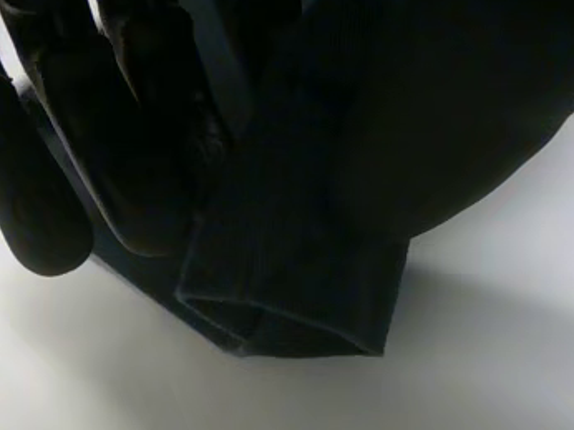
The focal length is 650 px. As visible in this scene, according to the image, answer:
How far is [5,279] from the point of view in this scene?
0.221 meters

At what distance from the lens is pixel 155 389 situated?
6.49 inches

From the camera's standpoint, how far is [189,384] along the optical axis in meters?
0.163

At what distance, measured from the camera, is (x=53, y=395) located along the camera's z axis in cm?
17.5

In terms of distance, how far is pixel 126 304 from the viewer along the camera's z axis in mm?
189

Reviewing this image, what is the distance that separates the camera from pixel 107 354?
7.02 inches

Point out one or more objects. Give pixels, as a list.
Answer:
- doubled hem [289,288]

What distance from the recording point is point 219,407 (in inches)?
6.14

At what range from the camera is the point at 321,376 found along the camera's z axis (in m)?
0.154
